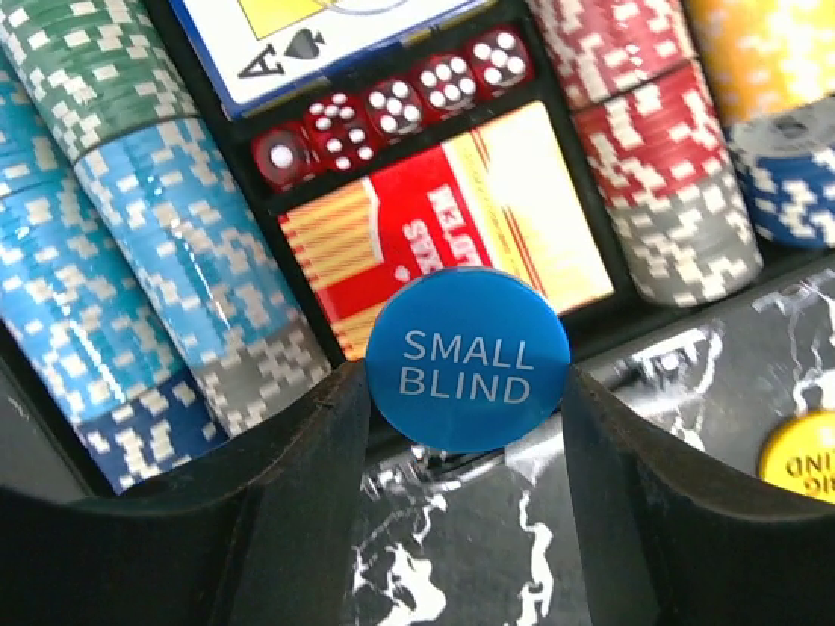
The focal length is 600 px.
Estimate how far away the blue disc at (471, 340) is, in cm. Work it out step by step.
Actual span ≈ 4.7 cm
Edges: (445, 449), (489, 270)
Span in the image = √((489 - 445)² + (449 - 270)²) = 184 px
Depth = focal length · actual span / span in the image = 600 · 4.7 / 184 = 15.3 cm
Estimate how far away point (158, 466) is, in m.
0.184
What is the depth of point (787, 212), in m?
0.182
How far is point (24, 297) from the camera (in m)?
0.170
